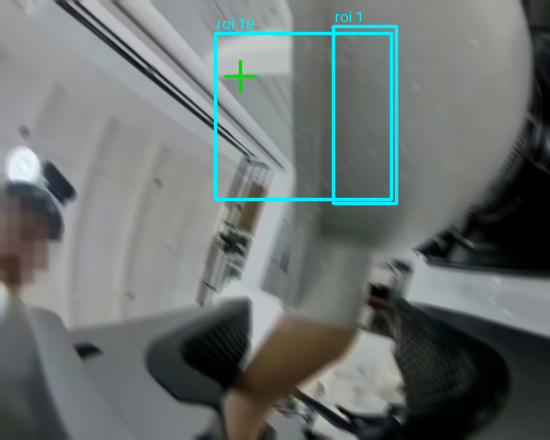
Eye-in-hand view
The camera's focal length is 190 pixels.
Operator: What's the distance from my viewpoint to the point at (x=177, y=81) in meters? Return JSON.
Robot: {"result_m": 1.42}
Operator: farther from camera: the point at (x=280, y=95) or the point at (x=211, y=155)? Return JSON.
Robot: {"result": "point at (x=211, y=155)"}
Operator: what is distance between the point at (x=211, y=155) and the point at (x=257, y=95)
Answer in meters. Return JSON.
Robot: {"result_m": 2.72}
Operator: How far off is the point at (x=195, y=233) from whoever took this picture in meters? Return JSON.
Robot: {"result_m": 5.76}
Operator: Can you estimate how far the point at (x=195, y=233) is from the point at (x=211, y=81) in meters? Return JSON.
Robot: {"result_m": 4.92}
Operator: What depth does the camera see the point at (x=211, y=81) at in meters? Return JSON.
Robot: {"result_m": 1.46}
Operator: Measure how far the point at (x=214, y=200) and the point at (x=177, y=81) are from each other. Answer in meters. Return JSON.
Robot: {"result_m": 4.74}
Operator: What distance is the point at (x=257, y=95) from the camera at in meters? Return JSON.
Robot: {"result_m": 1.91}
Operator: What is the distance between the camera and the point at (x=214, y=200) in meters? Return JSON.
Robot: {"result_m": 6.02}
